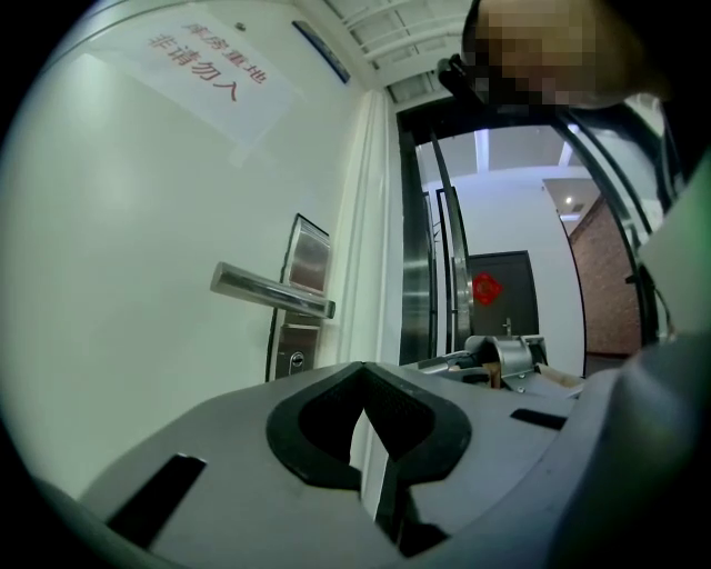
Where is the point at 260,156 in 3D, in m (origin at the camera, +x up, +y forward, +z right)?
(0.166, 0.169, -0.126)

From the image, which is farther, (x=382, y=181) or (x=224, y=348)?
(x=382, y=181)

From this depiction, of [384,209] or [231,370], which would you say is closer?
[231,370]

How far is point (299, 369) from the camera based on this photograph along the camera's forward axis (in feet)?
0.658

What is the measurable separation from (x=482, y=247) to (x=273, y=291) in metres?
4.090

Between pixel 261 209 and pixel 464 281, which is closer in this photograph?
pixel 261 209

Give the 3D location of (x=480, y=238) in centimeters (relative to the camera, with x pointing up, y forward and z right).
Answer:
(98.2, 311.6, 268.8)

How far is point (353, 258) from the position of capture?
286 mm

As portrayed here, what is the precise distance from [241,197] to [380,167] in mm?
374

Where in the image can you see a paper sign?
[204,62]

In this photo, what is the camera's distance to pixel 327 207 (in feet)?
0.921

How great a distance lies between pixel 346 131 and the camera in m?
0.344

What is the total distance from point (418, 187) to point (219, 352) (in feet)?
2.522

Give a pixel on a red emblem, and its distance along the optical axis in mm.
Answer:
(487, 290), 2825 mm

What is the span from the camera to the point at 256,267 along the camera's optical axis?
6.83 inches

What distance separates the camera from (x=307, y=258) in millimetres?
231

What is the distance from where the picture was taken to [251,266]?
16.9 centimetres

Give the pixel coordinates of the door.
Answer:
[121, 290]

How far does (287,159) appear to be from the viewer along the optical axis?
205 millimetres

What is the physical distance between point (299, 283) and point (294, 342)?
77 mm
